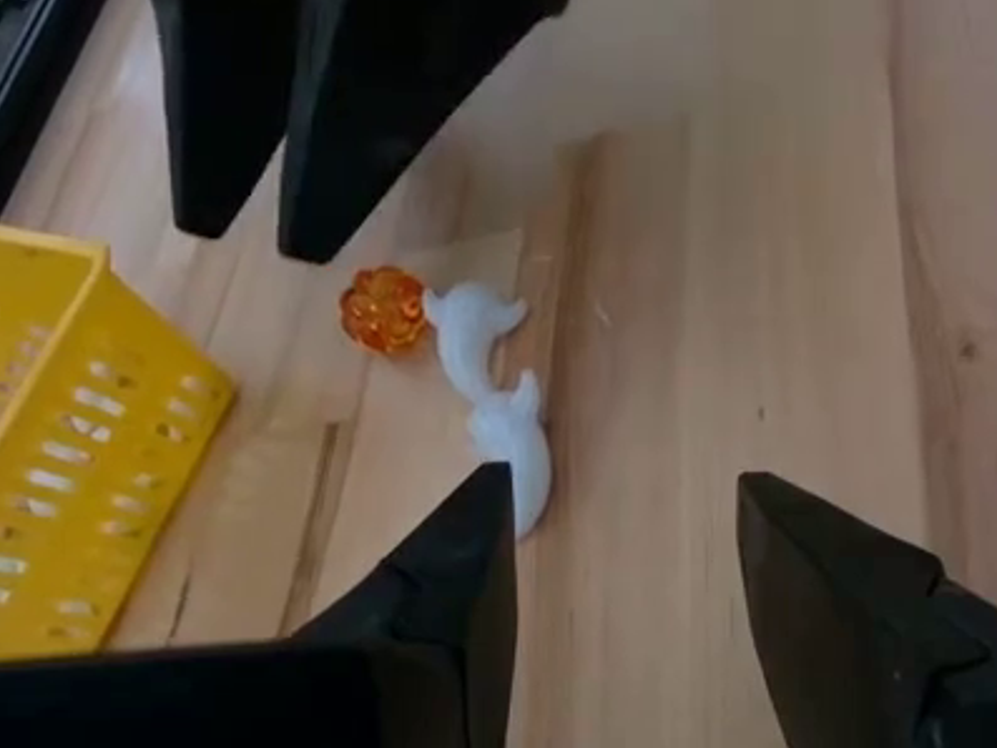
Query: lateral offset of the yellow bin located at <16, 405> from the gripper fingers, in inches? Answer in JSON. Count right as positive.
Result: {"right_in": -5.5}
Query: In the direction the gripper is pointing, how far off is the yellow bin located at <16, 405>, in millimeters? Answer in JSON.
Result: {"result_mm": 69}
